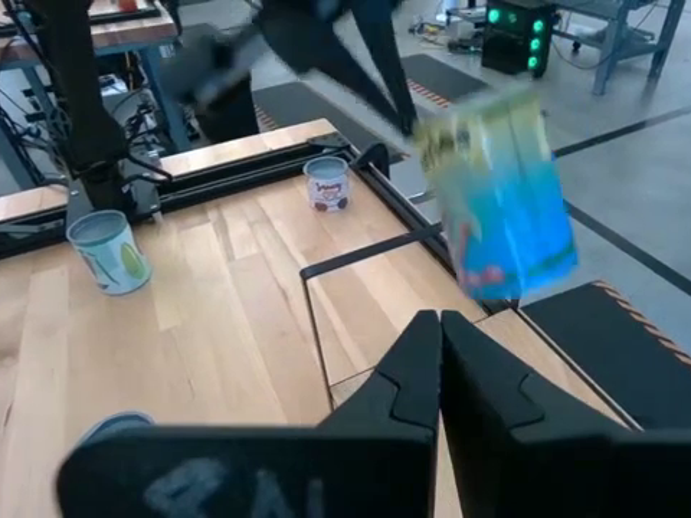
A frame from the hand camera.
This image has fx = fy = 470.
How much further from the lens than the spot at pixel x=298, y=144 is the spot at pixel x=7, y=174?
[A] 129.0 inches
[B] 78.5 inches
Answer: B
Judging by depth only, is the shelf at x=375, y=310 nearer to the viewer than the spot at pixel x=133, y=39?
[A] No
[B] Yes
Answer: B
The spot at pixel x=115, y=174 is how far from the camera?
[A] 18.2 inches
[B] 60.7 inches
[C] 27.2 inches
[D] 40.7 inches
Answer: C
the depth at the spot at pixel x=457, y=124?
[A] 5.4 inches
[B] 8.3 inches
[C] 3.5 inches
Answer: B
